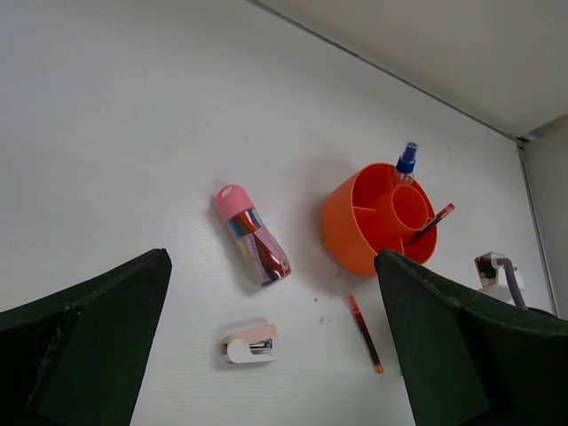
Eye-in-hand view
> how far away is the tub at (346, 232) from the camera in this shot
It's roughly 16.9 inches from the lens.
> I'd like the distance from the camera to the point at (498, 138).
The point at (498, 138) sits about 32.9 inches away.
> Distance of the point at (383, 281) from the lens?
Depth: 5.6 inches.
